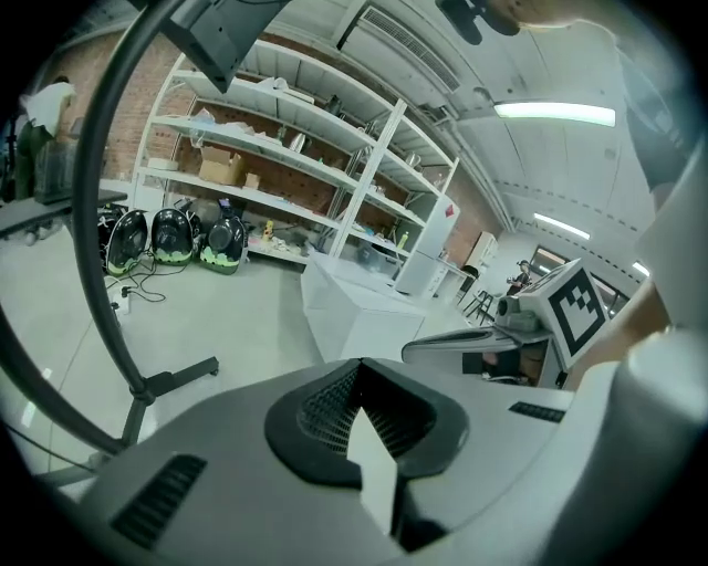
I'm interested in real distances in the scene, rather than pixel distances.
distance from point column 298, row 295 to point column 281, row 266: 0.52 meters.
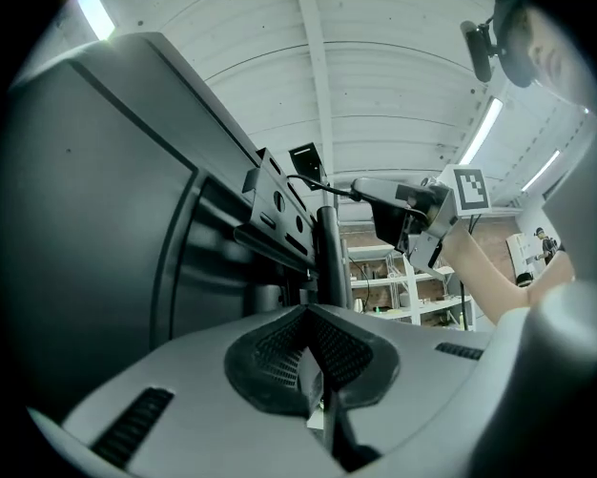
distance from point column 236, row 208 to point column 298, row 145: 1.70 meters.
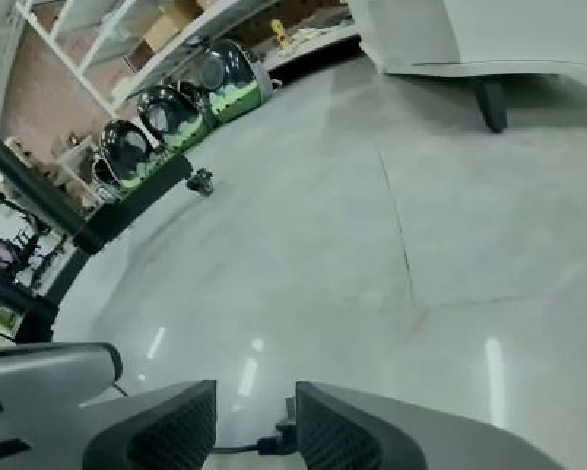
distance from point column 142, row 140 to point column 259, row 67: 0.76 meters.
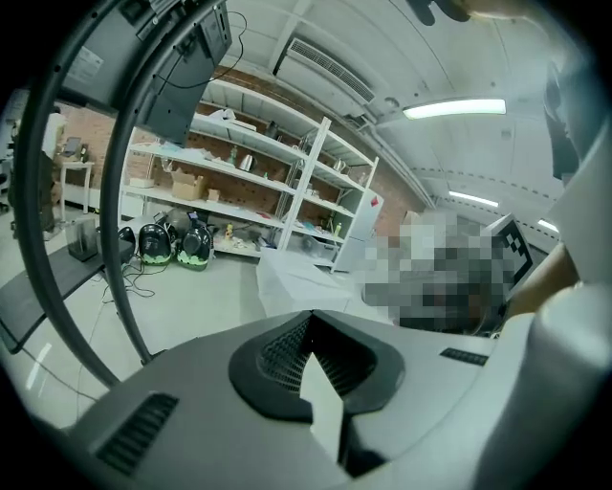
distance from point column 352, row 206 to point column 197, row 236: 2.16 meters.
